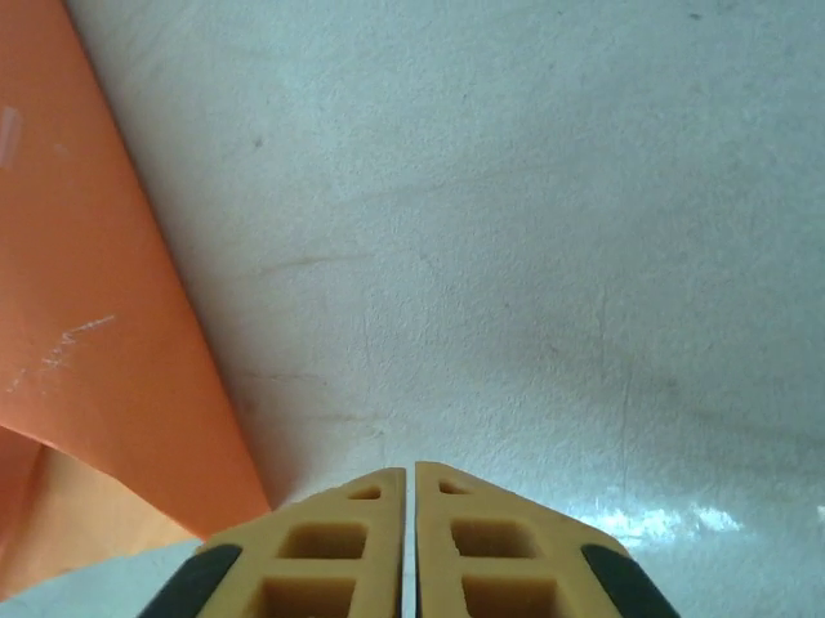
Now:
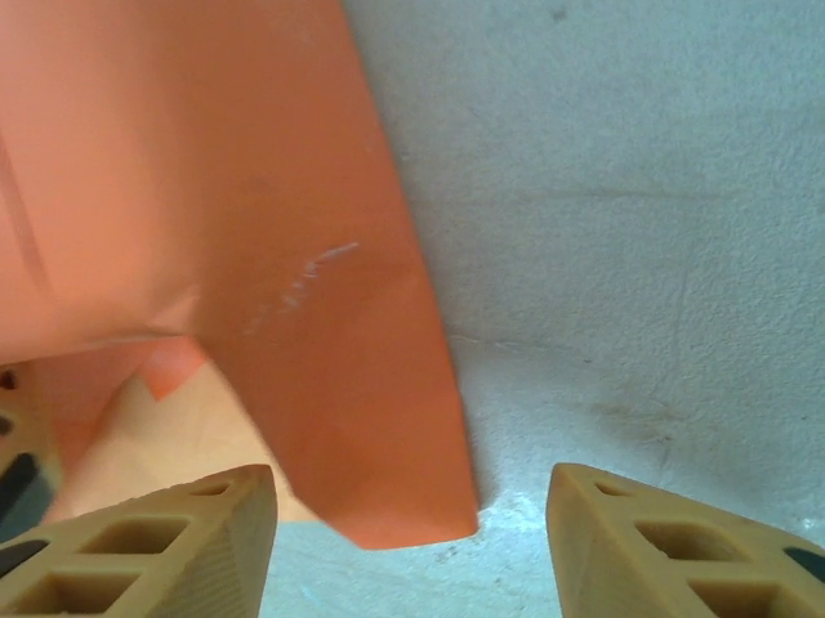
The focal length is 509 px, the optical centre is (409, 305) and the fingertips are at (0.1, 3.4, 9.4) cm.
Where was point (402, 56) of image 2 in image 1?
[179, 180]
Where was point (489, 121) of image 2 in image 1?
[235, 219]
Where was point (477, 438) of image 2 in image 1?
[275, 452]
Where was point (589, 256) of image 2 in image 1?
[309, 307]
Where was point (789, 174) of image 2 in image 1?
[400, 235]
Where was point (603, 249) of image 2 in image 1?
[315, 300]
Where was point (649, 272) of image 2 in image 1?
[343, 313]
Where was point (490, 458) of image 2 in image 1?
[287, 466]
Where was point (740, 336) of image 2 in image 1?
[402, 351]
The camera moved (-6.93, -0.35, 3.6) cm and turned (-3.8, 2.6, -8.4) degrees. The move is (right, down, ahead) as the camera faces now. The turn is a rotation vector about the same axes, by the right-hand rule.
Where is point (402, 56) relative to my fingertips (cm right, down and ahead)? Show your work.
Match in image 1: (179, 180)
Lens distortion: small
With the camera's turn undone = (179, 180) rotated by (3.8, -2.6, 8.4) degrees = (170, 105)
Parallax in x = 170 - 402 = -232 px
Pixels from centre = 170 - 409 = -239 px
Depth = (focal length * move right - pixels from centre * move ahead) / parallax = (509 * (-6.93) - (-239) * 3.6) / (-232) = (-3527.37 - (-860.4)) / (-232) = -2666.97 / (-232) = 11.5 cm
Right of the camera = (x - centre x) * depth / focal length = (402 - 409) * 11.5 / 509 = -0.2 cm
Down from the camera = (y - centre y) * depth / focal length = (56 - 305) * 11.5 / 509 = -5.6 cm
Offset = (right, down, depth) - fingertips = (-0.2, -5.6, 11.5) - (0.1, 3.4, 9.4) = (-0.3, -9.0, 2.1) cm
Is that point where the fingertips would close? no
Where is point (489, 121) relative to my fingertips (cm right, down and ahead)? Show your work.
Match in image 1: (235, 219)
Lens distortion: small
With the camera's turn undone = (235, 219) rotated by (3.8, -2.6, 8.4) degrees = (223, 155)
Parallax in x = 223 - 489 = -266 px
Pixels from centre = 223 - 409 = -186 px
Depth = (focal length * move right - pixels from centre * move ahead) / parallax = (509 * (-6.93) - (-186) * 3.6) / (-266) = (-3527.37 - (-669.6)) / (-266) = -2857.77 / (-266) = 10.7 cm
Right of the camera = (x - centre x) * depth / focal length = (489 - 409) * 10.7 / 509 = 1.7 cm
Down from the camera = (y - centre y) * depth / focal length = (121 - 305) * 10.7 / 509 = -3.9 cm
Offset = (right, down, depth) - fingertips = (1.7, -3.9, 10.7) - (0.1, 3.4, 9.4) = (1.6, -7.3, 1.3) cm
Is that point where the fingertips would close? no
